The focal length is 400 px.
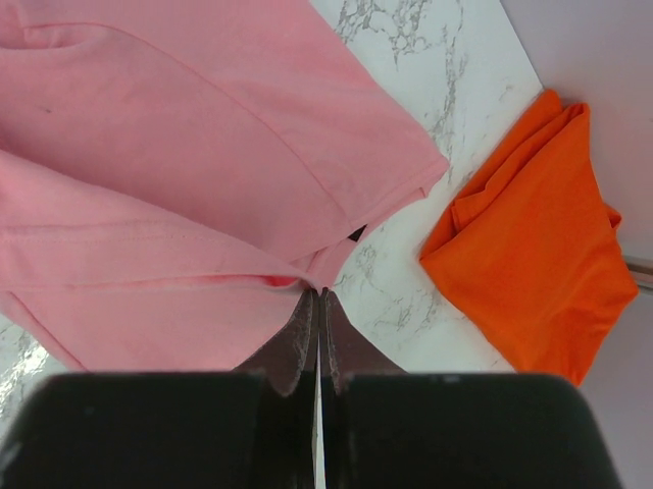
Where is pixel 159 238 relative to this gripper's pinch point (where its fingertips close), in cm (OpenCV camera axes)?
(-8.5, -2.4, 6.1)

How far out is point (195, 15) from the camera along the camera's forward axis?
8.68 inches

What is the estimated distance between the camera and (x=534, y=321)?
352 millimetres

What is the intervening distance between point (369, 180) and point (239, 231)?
0.097 m

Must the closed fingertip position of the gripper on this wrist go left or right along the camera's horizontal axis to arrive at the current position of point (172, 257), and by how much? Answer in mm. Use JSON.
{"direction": "left", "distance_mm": 79}

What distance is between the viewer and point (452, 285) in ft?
1.076

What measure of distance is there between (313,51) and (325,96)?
2.8 cm

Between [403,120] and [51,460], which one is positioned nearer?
[51,460]

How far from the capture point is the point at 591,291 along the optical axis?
0.398 m

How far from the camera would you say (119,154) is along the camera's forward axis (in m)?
0.217

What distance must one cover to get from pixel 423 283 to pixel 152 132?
233 millimetres

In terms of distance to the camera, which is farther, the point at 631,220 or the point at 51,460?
the point at 631,220

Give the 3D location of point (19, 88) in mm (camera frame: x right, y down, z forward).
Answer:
(-149, -77, 193)

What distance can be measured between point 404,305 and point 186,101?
22.2 centimetres

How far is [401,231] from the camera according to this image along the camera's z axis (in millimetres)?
314

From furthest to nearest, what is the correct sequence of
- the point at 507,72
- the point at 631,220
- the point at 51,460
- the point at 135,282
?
the point at 631,220 → the point at 507,72 → the point at 135,282 → the point at 51,460

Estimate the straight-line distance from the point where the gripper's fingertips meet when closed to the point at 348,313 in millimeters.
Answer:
162

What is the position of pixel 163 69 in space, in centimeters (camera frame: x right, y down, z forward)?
(-8.9, -9.7, 21.9)

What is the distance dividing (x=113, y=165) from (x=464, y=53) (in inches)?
10.44

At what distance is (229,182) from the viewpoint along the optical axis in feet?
0.804

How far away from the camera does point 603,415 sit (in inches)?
15.94

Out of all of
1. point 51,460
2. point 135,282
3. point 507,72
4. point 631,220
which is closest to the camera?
point 51,460

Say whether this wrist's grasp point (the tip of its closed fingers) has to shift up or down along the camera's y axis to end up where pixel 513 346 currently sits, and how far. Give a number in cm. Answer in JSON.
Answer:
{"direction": "down", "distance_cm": 7.0}

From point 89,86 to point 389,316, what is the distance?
0.255 metres

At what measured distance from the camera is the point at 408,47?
285 mm

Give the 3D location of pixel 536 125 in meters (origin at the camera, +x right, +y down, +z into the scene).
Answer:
(0.182, -0.103, 0.341)

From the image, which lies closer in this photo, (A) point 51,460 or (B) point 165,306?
(A) point 51,460
